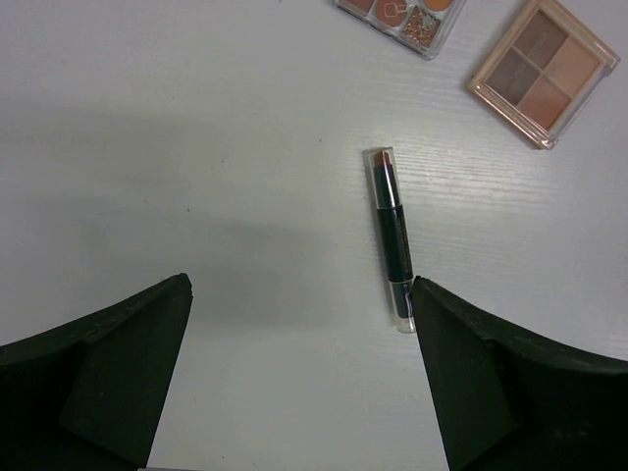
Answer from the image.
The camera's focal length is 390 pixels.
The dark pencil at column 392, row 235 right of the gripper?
Yes.
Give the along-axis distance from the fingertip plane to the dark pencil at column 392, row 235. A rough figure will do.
7 centimeters along the approach axis.
